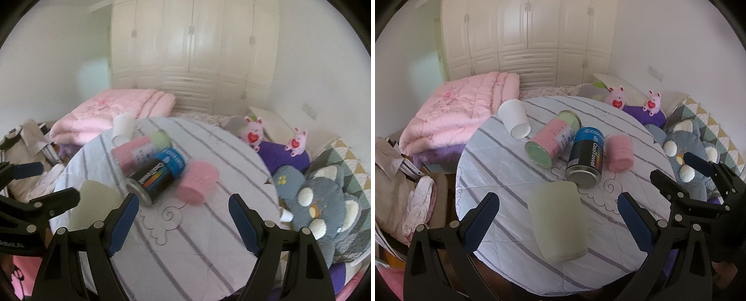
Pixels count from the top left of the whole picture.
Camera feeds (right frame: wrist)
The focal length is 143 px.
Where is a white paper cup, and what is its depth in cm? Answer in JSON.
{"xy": [514, 121], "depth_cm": 30.7}
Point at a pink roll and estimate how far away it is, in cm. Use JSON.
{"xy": [620, 153], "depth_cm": 25.9}
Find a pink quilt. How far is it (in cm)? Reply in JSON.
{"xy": [460, 116], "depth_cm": 68.8}
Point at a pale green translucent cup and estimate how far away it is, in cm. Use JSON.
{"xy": [558, 220], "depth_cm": 16.1}
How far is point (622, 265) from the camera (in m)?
0.158
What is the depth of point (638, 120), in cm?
75.3
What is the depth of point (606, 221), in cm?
21.5
